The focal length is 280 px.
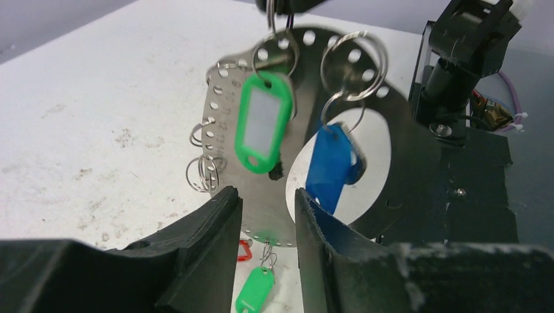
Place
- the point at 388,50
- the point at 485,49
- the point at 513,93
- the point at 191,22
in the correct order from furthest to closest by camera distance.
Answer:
the point at 191,22, the point at 388,50, the point at 513,93, the point at 485,49

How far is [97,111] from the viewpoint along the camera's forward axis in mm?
429

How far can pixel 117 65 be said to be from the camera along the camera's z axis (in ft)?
1.703

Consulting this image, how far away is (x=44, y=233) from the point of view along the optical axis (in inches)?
11.63

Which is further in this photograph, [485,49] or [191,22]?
[191,22]

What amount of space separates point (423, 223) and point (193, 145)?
0.972ft

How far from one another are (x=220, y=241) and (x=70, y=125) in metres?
0.422

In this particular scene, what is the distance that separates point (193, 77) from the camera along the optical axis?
49.3 cm

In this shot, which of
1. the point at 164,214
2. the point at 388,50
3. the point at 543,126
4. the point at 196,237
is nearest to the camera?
the point at 196,237

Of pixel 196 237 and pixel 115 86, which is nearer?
pixel 196 237

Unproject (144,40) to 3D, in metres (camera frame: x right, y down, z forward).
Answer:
(-0.273, -0.251, 0.585)

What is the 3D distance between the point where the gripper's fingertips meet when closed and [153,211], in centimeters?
21.4

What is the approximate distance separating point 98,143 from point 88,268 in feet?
1.352

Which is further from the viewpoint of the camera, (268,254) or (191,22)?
(191,22)

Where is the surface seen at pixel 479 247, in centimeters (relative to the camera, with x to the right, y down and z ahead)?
(2.4, 1.0, 3.3)

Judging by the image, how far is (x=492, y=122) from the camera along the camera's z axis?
1.392 feet

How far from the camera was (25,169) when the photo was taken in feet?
1.156

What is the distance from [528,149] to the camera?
38.2cm

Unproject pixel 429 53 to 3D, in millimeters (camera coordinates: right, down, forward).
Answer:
(306, -211, 556)

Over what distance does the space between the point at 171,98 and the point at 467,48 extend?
0.419 metres

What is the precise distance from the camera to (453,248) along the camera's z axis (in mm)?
32

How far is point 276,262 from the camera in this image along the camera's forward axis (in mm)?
277

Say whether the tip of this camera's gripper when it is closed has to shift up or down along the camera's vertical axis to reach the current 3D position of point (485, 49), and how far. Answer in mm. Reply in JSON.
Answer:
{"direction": "up", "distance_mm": 152}

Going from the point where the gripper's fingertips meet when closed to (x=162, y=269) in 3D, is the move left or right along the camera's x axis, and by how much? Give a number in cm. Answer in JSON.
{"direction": "left", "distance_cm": 1.6}

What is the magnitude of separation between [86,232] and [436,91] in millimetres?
493

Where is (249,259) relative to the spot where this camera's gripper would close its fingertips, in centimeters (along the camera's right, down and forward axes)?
(-2.1, 8.1, 13.0)

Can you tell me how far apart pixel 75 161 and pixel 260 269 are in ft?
0.929
